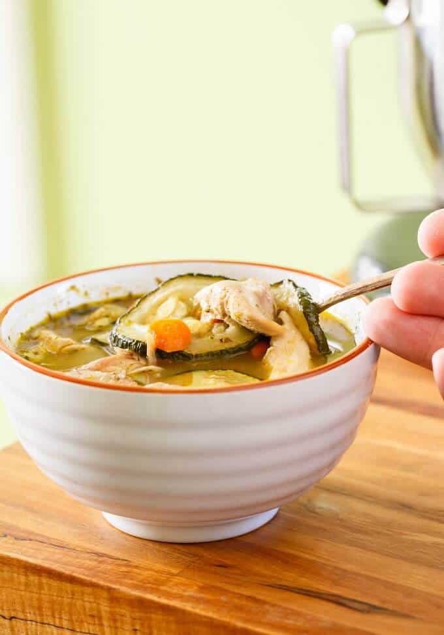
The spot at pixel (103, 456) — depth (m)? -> 0.422
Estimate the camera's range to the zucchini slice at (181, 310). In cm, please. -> 51.0
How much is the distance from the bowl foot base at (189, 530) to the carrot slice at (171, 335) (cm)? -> 7.5
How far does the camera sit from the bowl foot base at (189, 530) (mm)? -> 454
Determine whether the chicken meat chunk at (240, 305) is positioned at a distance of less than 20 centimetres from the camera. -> no
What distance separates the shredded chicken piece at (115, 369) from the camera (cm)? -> 47.8
